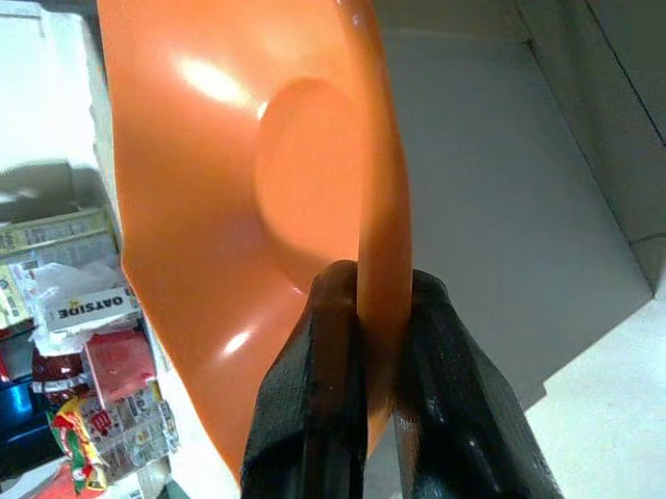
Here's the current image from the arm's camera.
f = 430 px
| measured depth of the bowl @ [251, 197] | 0.210 meters |
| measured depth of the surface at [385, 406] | 0.073 meters |
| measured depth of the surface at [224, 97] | 0.195 meters |
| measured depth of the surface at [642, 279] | 0.776 meters |
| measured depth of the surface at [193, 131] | 0.210 meters |
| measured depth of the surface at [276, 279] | 0.201 meters |
